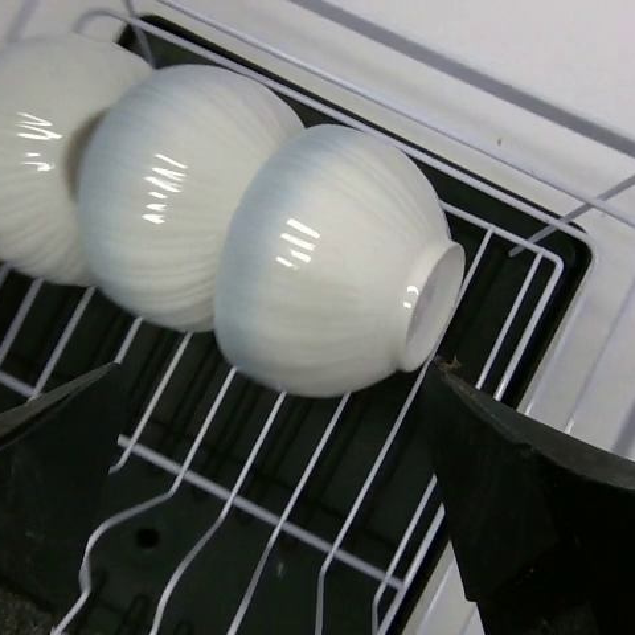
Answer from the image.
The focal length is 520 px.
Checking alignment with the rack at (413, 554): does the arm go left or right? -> Right.
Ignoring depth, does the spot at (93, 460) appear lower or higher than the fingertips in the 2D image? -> Lower.
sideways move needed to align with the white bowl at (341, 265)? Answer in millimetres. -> Right: 23 millimetres.
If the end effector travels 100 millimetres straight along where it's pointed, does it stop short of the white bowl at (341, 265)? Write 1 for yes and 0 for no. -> 0
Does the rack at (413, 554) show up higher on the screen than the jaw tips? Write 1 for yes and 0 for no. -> 0.
